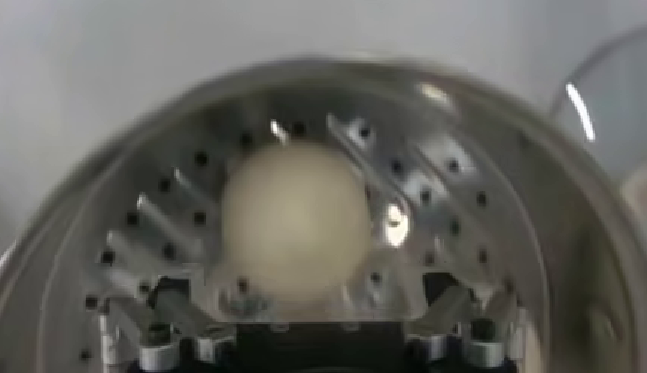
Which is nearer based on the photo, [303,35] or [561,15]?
[303,35]

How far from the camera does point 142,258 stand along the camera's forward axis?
0.804 ft

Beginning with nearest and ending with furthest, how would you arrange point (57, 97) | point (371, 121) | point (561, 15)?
point (371, 121), point (57, 97), point (561, 15)

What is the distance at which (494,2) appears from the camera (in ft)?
1.40

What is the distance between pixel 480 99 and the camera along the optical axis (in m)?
0.20

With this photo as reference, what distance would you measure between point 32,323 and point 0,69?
0.22 meters

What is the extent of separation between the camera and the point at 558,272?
284 millimetres

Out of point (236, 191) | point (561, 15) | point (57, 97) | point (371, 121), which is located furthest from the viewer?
point (561, 15)

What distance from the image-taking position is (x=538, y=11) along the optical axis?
0.44 m

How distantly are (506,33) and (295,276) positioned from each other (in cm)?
31.0

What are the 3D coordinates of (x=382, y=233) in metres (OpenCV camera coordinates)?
(0.031, 0.025, 0.273)

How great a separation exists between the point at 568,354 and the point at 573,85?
25.9 centimetres

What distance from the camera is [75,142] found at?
14.16 inches

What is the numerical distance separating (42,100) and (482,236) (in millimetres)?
321

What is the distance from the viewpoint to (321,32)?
39.5cm

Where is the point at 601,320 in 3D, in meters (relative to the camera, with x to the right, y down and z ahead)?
(0.139, 0.067, 0.262)

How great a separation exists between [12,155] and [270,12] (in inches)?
8.94

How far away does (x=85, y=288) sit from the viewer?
0.788 feet

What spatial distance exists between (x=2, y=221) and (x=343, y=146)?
0.906 feet

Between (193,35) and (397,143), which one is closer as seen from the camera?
(397,143)

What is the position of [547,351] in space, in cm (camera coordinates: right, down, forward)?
(13.1, 9.7, 30.5)

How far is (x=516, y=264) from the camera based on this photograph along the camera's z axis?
293 mm

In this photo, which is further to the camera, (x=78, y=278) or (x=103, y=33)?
(x=103, y=33)
